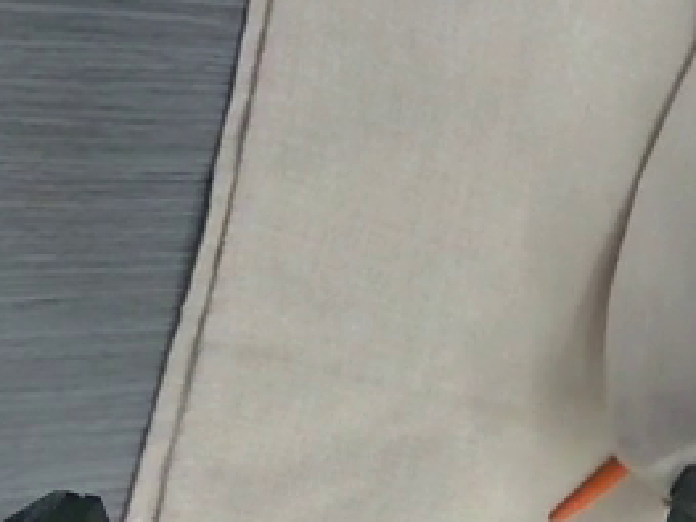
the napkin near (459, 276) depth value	36 cm
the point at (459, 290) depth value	36 cm
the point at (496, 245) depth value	36 cm
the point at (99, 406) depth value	32 cm
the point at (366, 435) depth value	35 cm
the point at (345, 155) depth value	34 cm
